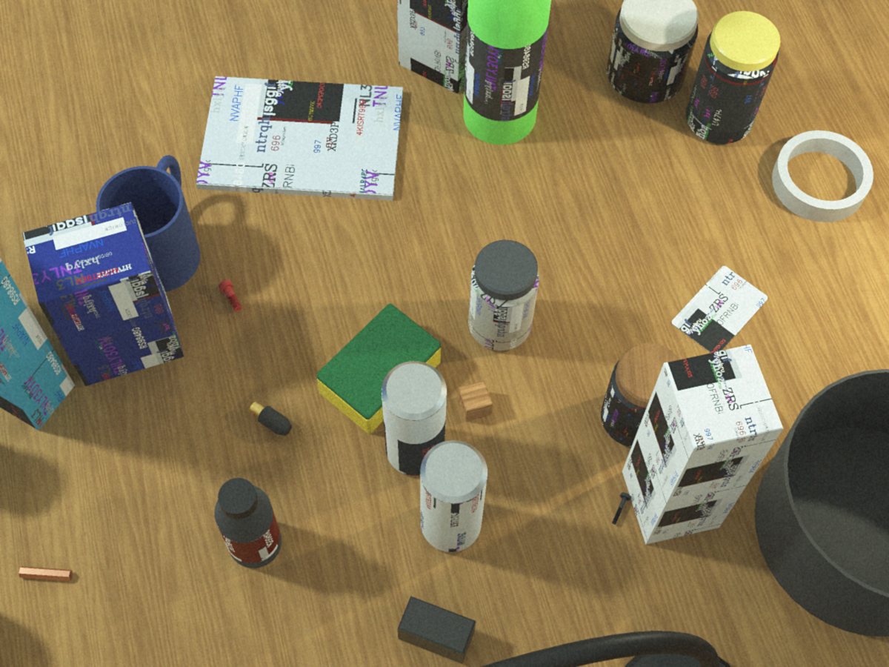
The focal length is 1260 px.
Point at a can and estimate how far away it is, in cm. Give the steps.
Pixel: (452, 495)
Opposite edges: (421, 496), (484, 496)
Size in pixels = 484 - 421 = 63 px
True size ~ 5.1 cm
Distance = focal length * true size / size in pixels = 1260 * 5.1 / 63 = 102.0 cm
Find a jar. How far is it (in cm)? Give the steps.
Pixel: (503, 295)
Opposite edges: (471, 291), (535, 298)
Size in pixels = sqrt((535 - 471)**2 + (298 - 291)**2) = 64 px
True size ~ 5.7 cm
Distance = focal length * true size / size in pixels = 1260 * 5.7 / 64 = 112.2 cm
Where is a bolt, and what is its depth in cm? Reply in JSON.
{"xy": [621, 506], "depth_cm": 111.4}
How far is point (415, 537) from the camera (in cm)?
110.6
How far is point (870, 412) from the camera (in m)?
1.126
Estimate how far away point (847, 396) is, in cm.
109.2
